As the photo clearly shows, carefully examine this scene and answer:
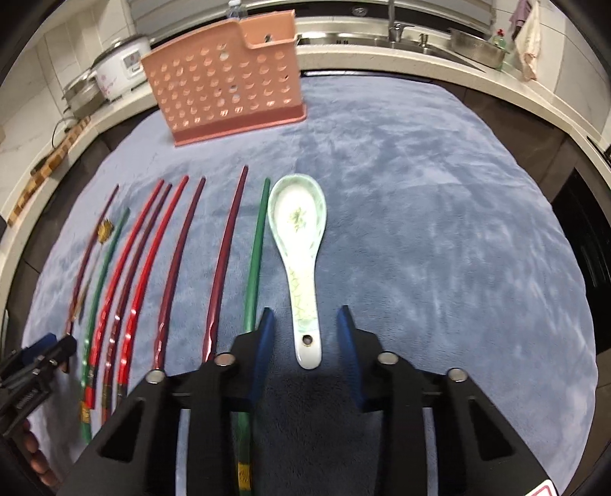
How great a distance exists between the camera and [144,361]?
0.120m

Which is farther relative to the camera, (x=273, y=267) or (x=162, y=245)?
(x=162, y=245)

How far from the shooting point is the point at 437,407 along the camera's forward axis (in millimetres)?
63

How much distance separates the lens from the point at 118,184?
239 mm

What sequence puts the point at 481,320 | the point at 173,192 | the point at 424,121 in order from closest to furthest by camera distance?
the point at 481,320, the point at 173,192, the point at 424,121

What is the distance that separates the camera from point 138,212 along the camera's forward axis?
196mm

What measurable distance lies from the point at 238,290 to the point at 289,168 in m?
0.111

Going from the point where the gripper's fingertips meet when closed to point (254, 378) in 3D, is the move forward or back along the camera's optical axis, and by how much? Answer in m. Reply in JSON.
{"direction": "back", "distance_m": 0.053}

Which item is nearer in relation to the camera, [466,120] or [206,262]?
[206,262]

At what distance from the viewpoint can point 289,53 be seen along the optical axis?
0.177m

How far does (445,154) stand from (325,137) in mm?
121

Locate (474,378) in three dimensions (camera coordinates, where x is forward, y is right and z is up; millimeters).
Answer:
(95, 94, -68)

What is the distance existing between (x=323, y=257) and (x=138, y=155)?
34.4cm

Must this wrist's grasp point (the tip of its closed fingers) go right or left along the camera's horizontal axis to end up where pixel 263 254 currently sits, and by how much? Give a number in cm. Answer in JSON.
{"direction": "left", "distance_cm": 2.9}

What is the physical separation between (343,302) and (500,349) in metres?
0.106

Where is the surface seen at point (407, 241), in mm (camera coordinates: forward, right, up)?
(144, 65, 10)

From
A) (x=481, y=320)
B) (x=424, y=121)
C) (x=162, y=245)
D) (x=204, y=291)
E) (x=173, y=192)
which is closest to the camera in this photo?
(x=481, y=320)

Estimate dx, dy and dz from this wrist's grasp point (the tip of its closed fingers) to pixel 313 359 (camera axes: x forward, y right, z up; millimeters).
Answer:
(-17, 2, -15)

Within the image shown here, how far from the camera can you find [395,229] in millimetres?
149

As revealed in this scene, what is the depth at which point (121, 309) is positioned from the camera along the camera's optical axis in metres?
0.138

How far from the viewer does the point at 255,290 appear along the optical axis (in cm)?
13.8

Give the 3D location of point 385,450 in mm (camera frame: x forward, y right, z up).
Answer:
(44, 21, -50)

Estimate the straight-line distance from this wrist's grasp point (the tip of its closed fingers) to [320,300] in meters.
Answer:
0.014

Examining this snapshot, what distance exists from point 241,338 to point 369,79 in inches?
18.00

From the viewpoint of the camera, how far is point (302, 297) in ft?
0.418

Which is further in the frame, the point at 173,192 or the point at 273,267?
the point at 173,192

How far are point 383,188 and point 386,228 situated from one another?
0.037 meters
